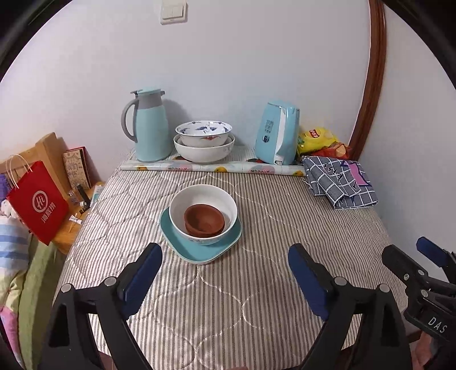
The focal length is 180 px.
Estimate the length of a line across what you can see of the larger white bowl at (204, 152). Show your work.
True size ≈ 17.0 cm
Edge pixels: (176, 150), (233, 147)
Size in the image = √((233 − 176)² + (150 − 147)²) = 57 px
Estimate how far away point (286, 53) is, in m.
0.433
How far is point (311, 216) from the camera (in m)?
0.416
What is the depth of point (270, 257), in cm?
33.1
